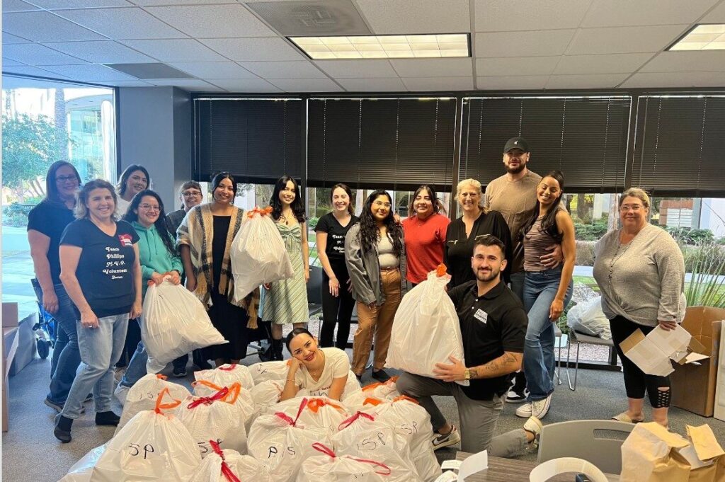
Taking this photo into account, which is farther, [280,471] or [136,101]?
[136,101]

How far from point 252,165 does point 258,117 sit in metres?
0.47

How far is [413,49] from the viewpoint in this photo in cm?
333

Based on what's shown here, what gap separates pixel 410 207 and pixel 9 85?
3.39 meters

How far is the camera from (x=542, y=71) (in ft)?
12.1

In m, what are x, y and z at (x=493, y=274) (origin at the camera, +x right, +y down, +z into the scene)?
(0.60, 0.16, 2.31)

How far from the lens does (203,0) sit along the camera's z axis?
2510mm

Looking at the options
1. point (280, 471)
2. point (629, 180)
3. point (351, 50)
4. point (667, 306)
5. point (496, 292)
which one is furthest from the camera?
point (629, 180)

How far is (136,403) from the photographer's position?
2.44 meters

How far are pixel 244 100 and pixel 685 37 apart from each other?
365 cm

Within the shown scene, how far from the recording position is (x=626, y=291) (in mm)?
2953

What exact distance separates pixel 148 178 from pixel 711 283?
423 cm

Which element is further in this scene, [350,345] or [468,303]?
[350,345]

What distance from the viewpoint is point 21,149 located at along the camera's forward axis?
4.03 meters

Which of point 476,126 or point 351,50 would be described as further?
point 476,126

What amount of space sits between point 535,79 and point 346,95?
5.53ft

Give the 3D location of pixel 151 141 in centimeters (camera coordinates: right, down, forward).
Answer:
(-201, -95, 479)

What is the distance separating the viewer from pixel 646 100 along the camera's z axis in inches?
164

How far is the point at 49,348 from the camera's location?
4230mm

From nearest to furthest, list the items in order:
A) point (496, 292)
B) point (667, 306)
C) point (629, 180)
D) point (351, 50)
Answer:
point (496, 292), point (667, 306), point (351, 50), point (629, 180)

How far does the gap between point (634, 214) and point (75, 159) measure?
455 cm

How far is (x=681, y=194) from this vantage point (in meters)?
4.18

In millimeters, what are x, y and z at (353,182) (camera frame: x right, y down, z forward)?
(-84, -559, 4781)
